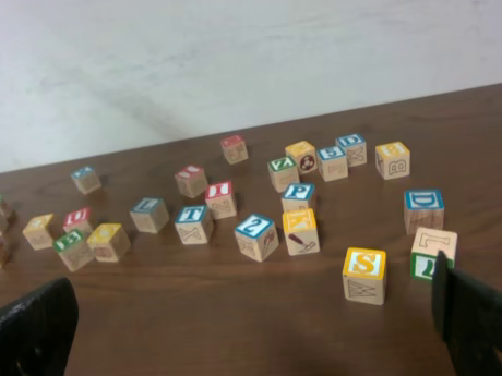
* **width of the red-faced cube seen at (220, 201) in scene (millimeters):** 31
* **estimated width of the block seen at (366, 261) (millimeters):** 30
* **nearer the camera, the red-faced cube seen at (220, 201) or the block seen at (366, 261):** block
